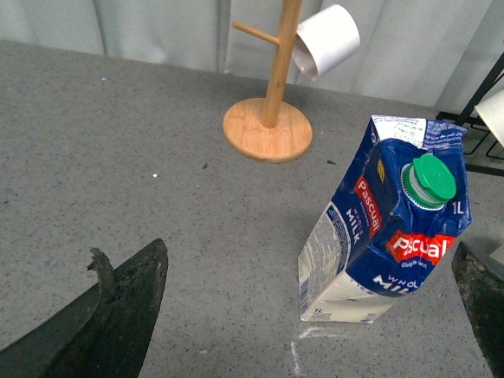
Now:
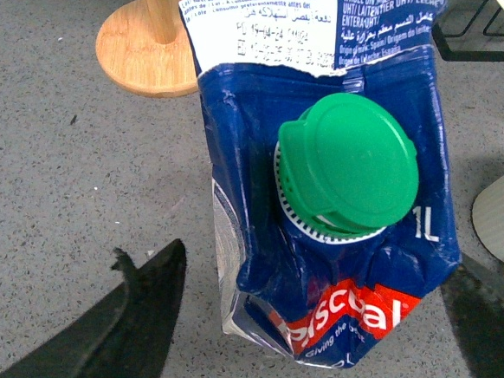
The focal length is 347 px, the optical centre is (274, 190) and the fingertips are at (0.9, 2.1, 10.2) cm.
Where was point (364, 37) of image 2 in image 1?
[434, 138]
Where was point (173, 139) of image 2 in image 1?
[270, 189]
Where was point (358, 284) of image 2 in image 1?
[427, 235]
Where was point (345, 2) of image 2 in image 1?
[428, 124]
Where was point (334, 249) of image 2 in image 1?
[422, 211]
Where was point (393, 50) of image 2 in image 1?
[446, 144]
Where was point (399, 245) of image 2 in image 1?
[446, 217]
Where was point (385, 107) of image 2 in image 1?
[443, 163]
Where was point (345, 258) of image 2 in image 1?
[424, 219]
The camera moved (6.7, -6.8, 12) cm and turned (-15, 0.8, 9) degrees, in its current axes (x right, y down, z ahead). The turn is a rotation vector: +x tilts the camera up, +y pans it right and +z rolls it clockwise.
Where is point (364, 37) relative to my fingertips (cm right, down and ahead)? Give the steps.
Match in image 1: (434, 138)
Lens distortion: small
Without the rotation = (434, 138) rotated by (15, -0.8, -9) degrees = (424, 13)
Shift in x = 424 - 364 = 60 px
Pixels from centre = 424 - 274 = 150 px
Depth = (focal length * move right - pixels from centre * move ahead) / shift = (347 * 6.7 - 150 * 12) / 60 = (2324.9 - 1800) / 60 = 524.9 / 60 = 8.7 cm
Right of the camera = (x - centre x) * depth / focal length = (364 - 274) * 8.7 / 347 = 2.3 cm
Down from the camera = (y - centre y) * depth / focal length = (37 - 190) * 8.7 / 347 = -3.8 cm
From the fingertips = (right, down, depth) - fingertips = (2.3, -3.8, 8.7) - (0.9, 2.1, 10.2) = (1.4, -5.9, -1.5) cm
Between the fingers? no
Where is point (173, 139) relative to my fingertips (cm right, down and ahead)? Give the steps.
Match in image 1: (270, 189)
Lens distortion: small
Without the rotation = (270, 189) rotated by (15, -0.8, -9) degrees = (257, 97)
Shift in x = 257 - 173 = 84 px
Pixels from centre = 257 - 274 = -17 px
Depth = (focal length * move right - pixels from centre * move ahead) / shift = (347 * 6.7 - (-17) * 12) / 84 = (2324.9 - (-204)) / 84 = 2528.9 / 84 = 30.1 cm
Right of the camera = (x - centre x) * depth / focal length = (173 - 274) * 30.1 / 347 = -8.8 cm
Down from the camera = (y - centre y) * depth / focal length = (139 - 190) * 30.1 / 347 = -4.4 cm
From the fingertips = (right, down, depth) - fingertips = (-8.8, -4.4, 30.1) - (0.9, 2.1, 10.2) = (-9.7, -6.5, 19.9) cm
Between the fingers? no
